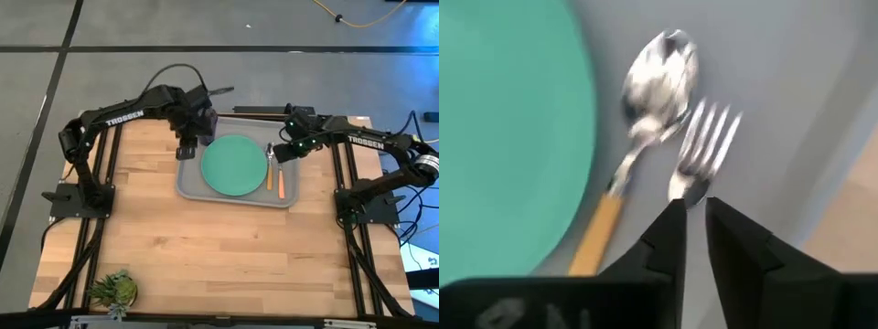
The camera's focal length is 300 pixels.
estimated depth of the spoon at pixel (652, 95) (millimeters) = 165
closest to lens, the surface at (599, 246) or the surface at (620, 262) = surface at (620, 262)
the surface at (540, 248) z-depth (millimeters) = 192
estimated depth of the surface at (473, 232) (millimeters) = 216
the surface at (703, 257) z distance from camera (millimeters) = 181
